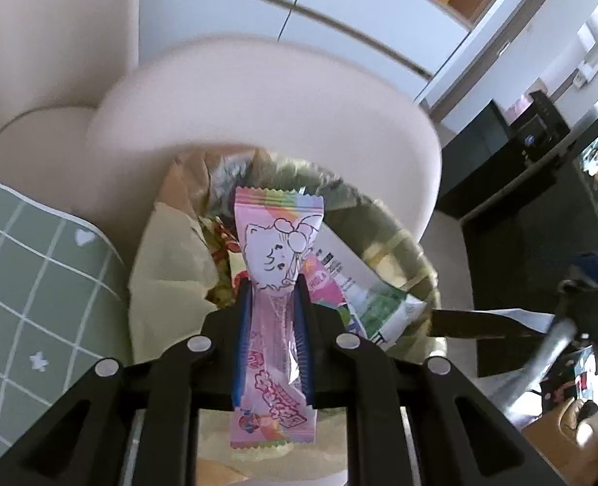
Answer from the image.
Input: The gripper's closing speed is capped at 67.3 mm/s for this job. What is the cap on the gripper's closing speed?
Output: The closing speed is capped at 67.3 mm/s.
Input: the depth at the pink candy wrapper at (277, 245)? Answer in cm.
Output: 11.6
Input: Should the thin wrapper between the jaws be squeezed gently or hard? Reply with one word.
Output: Gently
Input: The beige chair at (272, 99) is how far from the camera? Answer in cm.
Output: 20.9
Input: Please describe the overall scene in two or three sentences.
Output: A dark two-fingered gripper holds a pink wrapper with a cartoon character above an open, lined container with other packaging inside. Behind the container is a pale, rounded chair, and a green cloth with a white grid pattern lies to the left. White panels and dark items can be seen in the background.
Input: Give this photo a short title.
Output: Gripper Over a Lined Container
